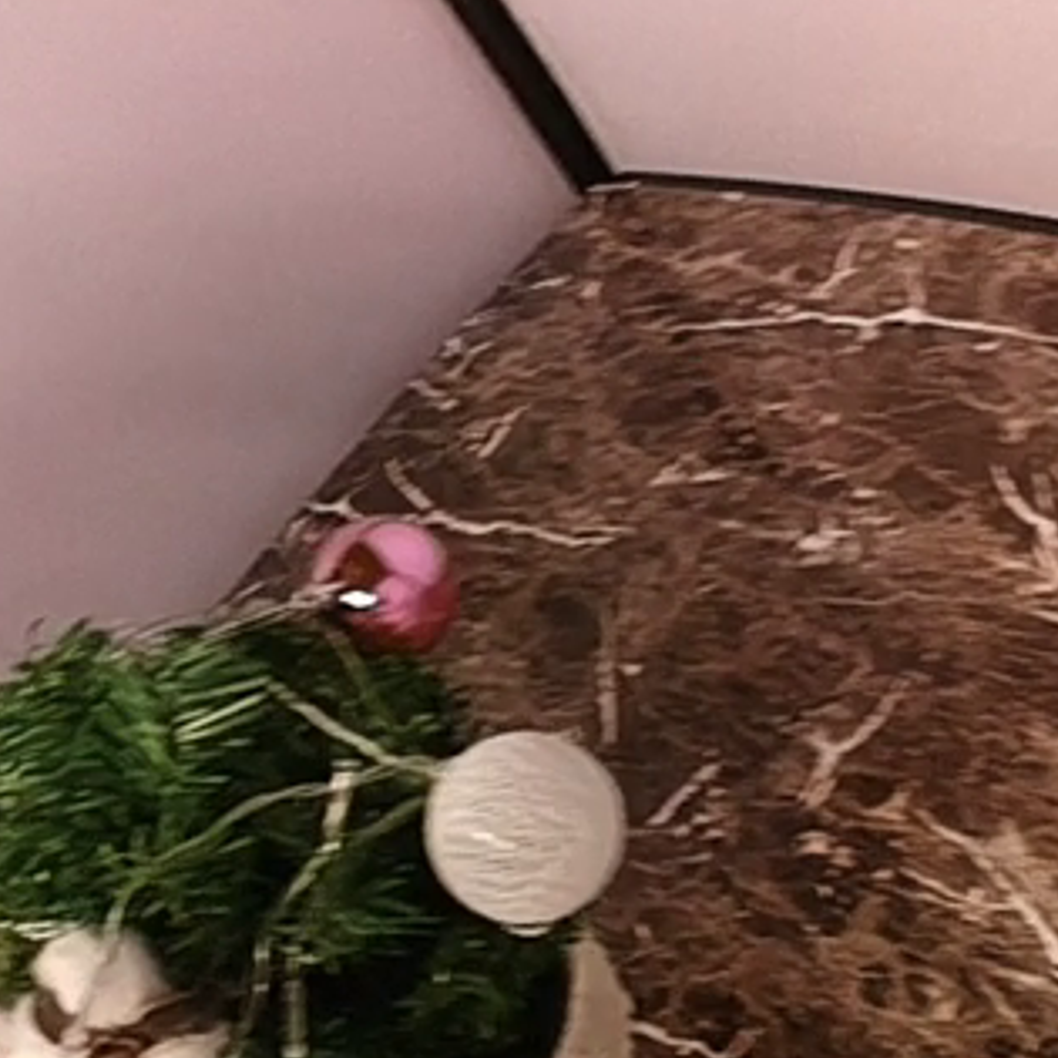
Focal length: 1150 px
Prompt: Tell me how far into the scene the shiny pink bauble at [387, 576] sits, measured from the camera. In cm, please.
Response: 34.3 centimetres

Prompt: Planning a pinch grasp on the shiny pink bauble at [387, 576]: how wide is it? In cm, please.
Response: 4.3 centimetres

